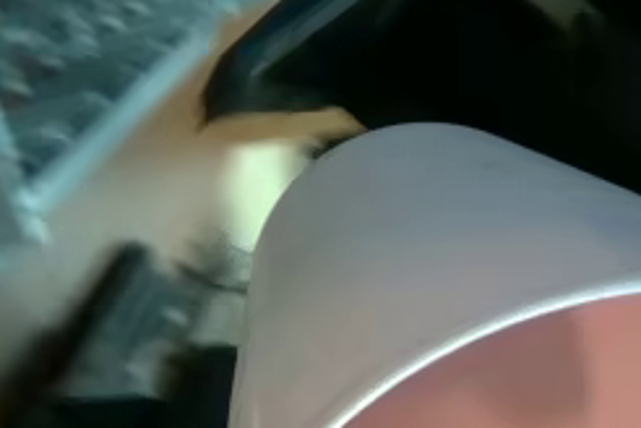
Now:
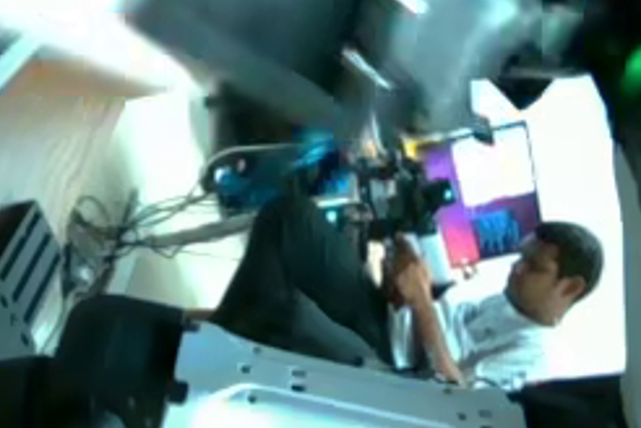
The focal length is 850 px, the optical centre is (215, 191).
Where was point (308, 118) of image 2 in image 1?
moved
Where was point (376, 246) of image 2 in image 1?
hidden
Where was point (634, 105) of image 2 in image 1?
moved
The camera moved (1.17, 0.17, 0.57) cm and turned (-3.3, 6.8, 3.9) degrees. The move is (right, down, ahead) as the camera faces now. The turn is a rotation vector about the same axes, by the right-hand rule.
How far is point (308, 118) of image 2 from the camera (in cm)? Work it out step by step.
Match in image 1: it moved, so can't triangulate
Estimated depth ≈ 23.3 cm
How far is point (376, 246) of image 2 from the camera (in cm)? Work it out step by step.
Match in image 1: hidden, so can't triangulate
Estimated depth ≈ 249.2 cm
